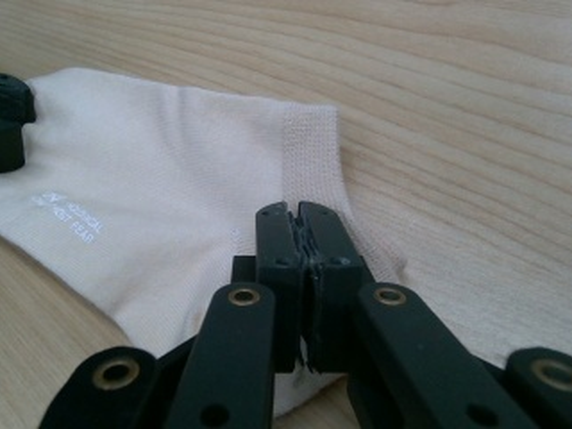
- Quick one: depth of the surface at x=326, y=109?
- It's about 10.4 cm away.
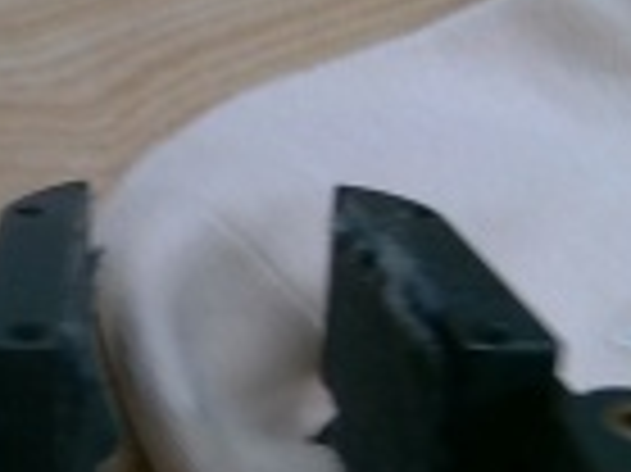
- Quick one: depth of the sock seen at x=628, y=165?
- It's about 15.7 cm away.
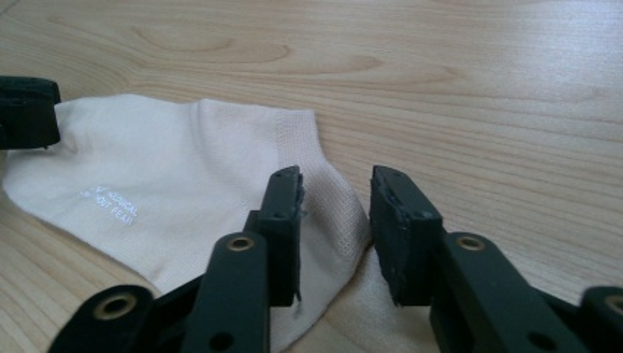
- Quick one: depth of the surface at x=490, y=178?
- It's about 10.9 cm away.
